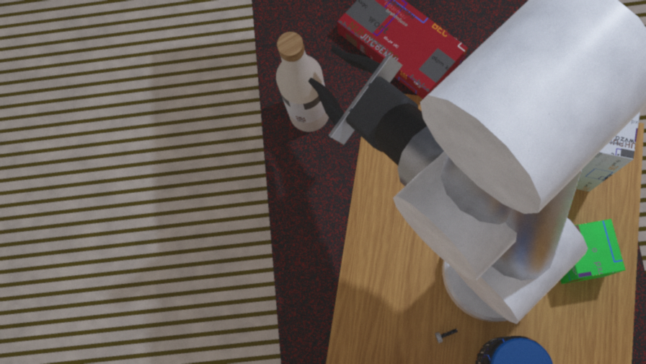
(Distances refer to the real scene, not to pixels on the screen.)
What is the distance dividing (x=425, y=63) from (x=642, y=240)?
97.2 centimetres

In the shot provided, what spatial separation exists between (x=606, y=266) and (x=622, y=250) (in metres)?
0.098

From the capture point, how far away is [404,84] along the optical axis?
98.0cm

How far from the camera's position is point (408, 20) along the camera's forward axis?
3.174 feet

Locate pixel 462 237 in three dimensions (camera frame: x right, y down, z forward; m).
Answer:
(0.114, 0.045, 0.539)

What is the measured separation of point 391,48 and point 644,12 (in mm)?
1131

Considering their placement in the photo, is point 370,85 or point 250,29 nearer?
point 370,85

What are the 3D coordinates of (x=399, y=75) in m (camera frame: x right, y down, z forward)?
(0.112, -0.155, 0.966)

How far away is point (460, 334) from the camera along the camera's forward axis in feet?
2.925

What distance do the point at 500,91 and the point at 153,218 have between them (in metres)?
1.460

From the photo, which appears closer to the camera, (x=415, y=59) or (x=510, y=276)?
(x=510, y=276)

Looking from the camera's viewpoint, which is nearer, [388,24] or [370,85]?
[370,85]

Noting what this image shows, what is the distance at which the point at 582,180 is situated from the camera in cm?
88.5

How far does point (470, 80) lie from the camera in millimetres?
393

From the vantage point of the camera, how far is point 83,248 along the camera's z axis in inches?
67.86

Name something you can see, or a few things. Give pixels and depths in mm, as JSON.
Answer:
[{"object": "bottle", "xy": [298, 84], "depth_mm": 826}, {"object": "bolt", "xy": [444, 335], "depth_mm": 884}, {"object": "box", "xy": [403, 41], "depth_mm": 960}]

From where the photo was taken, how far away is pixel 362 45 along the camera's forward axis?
98.1 centimetres

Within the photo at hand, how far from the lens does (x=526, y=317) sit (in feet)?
2.922
